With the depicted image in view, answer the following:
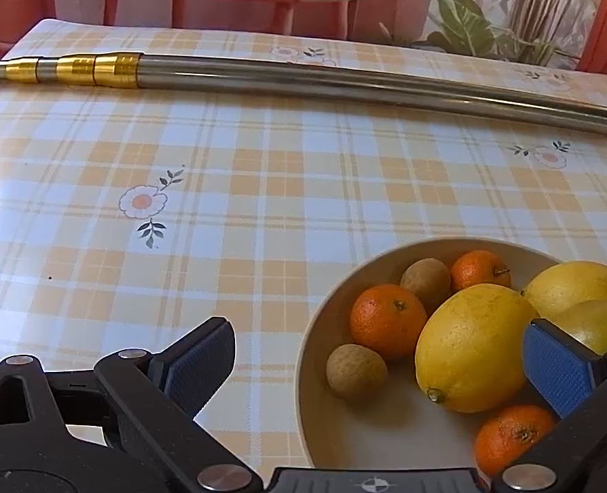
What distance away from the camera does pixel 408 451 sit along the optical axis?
0.714ft

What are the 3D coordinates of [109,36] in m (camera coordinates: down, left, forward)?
(-0.212, 0.209, 0.483)

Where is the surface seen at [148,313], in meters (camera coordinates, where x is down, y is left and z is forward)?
(0.036, 0.082, 0.265)

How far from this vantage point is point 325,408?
0.720 feet

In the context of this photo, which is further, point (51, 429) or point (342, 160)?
point (342, 160)

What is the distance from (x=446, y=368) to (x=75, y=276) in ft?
0.670

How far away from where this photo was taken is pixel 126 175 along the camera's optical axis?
0.337 meters

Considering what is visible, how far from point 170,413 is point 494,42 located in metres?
0.857

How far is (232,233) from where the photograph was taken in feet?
1.018

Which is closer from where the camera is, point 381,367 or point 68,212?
point 381,367

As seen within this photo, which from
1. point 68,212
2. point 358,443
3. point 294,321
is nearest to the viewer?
point 358,443

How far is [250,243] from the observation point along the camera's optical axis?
307 mm

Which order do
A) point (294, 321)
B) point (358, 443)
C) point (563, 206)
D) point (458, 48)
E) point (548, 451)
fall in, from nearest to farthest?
point (548, 451) < point (358, 443) < point (294, 321) < point (563, 206) < point (458, 48)

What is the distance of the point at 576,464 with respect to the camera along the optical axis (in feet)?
0.196

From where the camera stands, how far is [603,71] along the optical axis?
30.17 inches

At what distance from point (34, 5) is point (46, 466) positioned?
950 mm

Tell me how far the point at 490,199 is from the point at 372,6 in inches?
21.47

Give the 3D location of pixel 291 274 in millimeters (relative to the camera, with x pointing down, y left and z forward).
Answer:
(16, 7, 292)

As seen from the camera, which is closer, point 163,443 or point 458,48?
point 163,443

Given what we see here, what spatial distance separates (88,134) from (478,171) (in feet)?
0.976

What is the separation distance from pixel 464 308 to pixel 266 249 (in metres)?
0.130

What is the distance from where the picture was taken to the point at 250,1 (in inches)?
30.15

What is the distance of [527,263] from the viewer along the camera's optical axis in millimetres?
277
